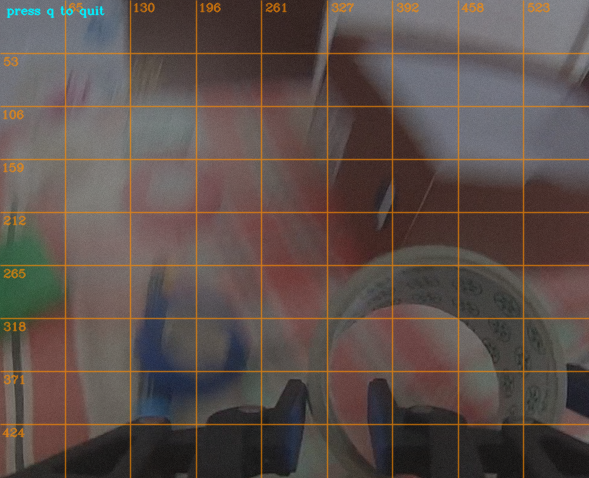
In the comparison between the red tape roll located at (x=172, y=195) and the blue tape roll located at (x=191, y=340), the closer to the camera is the blue tape roll.
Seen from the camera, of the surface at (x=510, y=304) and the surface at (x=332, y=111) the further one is the surface at (x=332, y=111).
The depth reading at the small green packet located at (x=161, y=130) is 0.327 m.
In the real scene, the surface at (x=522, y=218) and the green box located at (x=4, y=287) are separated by 0.297 m, point to point.
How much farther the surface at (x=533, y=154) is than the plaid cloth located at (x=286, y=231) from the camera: 0.143 m.
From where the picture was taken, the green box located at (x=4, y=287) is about 0.208 m away.
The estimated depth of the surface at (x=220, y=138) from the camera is 0.370 m.
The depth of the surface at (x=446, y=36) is 0.534 m.
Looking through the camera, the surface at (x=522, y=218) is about 0.242 m away.
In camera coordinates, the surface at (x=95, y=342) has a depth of 0.219 m.
